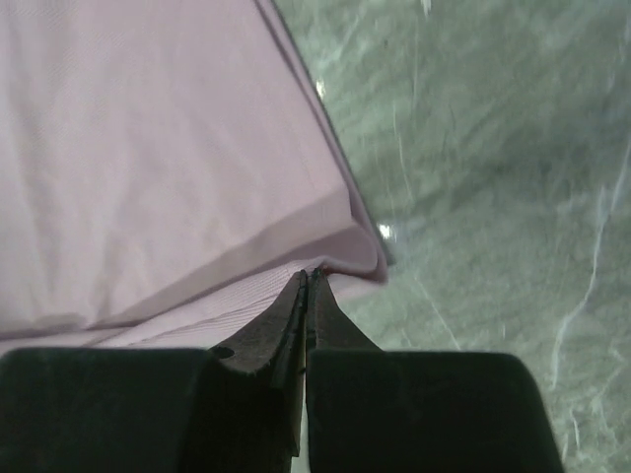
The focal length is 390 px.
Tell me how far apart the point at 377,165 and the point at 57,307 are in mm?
257

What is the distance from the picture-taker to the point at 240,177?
207mm

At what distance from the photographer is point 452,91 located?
16.7 cm

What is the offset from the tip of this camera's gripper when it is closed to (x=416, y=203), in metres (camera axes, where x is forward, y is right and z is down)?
(0.040, 0.051, -0.033)

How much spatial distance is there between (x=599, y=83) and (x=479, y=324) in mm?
122

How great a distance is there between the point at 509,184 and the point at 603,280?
0.212 feet

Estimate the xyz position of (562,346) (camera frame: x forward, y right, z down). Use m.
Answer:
(0.196, 0.122, 0.057)

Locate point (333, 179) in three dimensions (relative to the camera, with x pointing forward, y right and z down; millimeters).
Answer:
(195, 5, -27)

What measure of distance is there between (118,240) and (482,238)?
215 millimetres

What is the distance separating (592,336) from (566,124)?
10.6cm

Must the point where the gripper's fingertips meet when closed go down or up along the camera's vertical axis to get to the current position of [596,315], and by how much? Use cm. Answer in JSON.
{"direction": "down", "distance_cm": 2.1}

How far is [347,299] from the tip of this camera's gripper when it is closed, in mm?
73

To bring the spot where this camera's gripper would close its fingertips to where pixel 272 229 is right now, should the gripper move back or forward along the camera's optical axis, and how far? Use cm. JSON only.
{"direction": "forward", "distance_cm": 6.4}

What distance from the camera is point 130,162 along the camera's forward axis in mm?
221

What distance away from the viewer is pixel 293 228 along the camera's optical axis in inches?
8.26

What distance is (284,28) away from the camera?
0.175 m

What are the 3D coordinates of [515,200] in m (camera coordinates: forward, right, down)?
(0.177, 0.088, -0.016)

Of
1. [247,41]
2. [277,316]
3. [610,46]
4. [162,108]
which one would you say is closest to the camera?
[277,316]

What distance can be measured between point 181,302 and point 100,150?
0.340 feet

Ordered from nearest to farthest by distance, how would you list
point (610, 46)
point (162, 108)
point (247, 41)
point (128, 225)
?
point (610, 46) < point (247, 41) < point (162, 108) < point (128, 225)

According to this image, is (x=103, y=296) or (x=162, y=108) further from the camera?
(x=103, y=296)

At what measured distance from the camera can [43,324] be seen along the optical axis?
29.5 centimetres

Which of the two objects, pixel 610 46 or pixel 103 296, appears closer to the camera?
pixel 610 46

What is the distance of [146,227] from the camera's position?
23.5 cm

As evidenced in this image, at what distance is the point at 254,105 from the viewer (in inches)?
7.52

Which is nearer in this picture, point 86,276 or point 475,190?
point 475,190

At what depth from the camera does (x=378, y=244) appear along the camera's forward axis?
201mm
